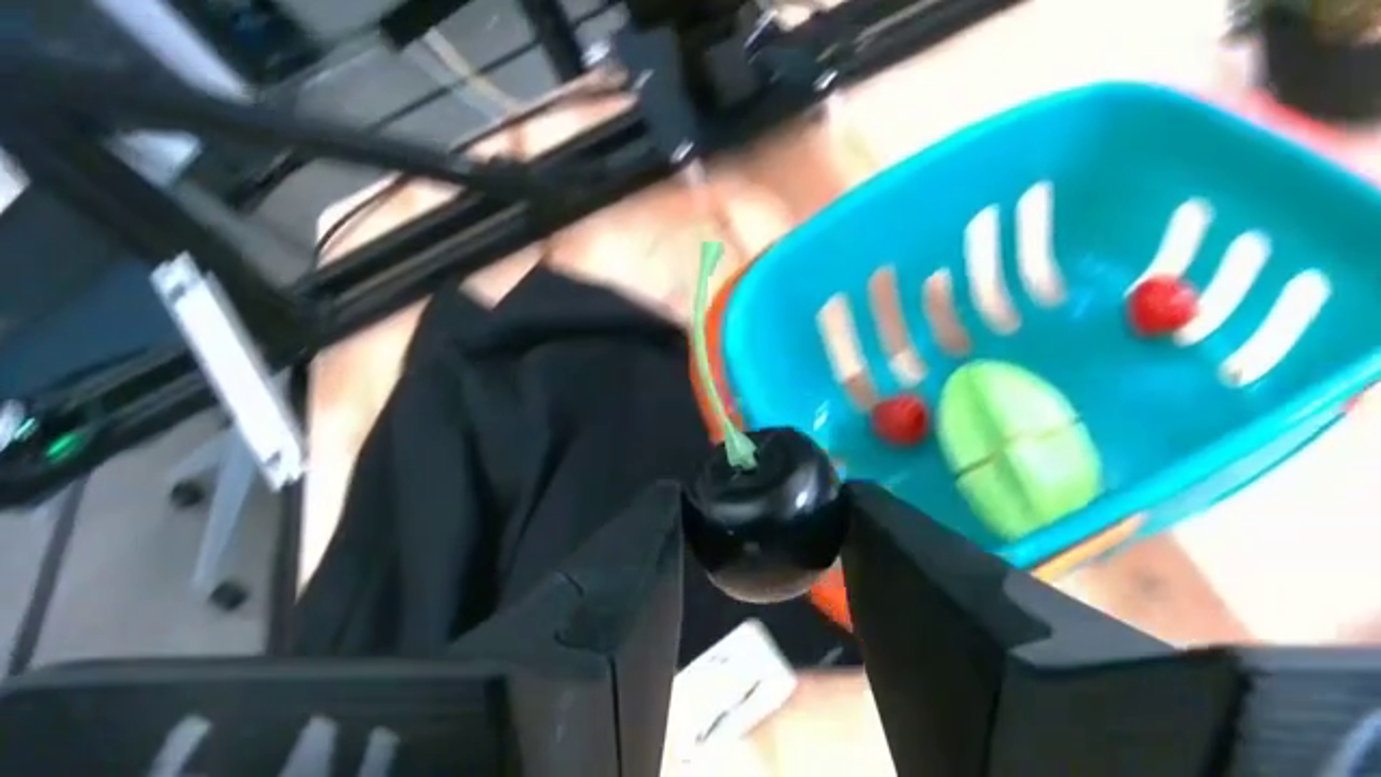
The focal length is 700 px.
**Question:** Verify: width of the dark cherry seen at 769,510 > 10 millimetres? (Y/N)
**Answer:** Y

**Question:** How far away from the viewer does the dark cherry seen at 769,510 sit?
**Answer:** It's about 9.4 centimetres away.

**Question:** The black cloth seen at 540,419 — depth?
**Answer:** Roughly 36.4 centimetres from the viewpoint.

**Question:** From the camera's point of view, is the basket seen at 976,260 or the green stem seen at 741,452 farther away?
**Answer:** The basket is deeper.

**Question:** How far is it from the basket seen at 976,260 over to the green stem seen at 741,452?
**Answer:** They're about 26.7 centimetres apart.

